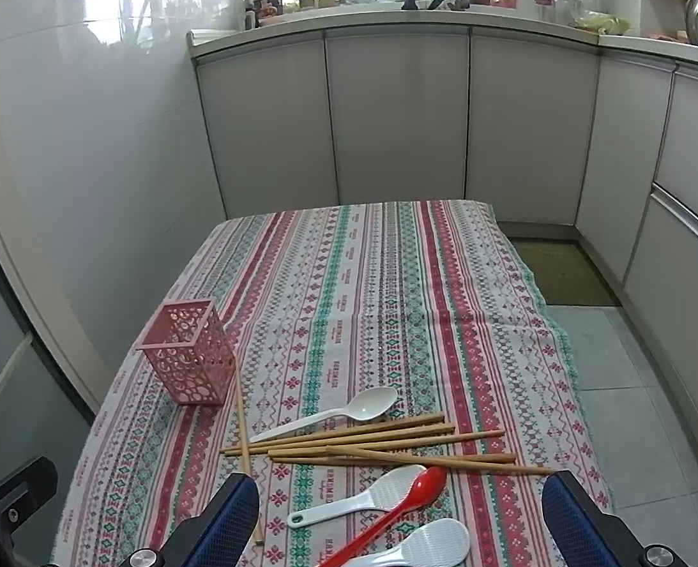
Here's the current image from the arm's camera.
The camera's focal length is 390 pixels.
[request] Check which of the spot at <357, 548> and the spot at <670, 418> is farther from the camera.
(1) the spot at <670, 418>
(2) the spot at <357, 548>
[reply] (1)
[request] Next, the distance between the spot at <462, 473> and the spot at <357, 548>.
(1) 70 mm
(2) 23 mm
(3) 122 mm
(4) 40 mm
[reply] (3)
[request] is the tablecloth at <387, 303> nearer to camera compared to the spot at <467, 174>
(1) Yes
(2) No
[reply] (1)
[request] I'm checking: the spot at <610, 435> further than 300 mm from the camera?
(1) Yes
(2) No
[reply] (1)
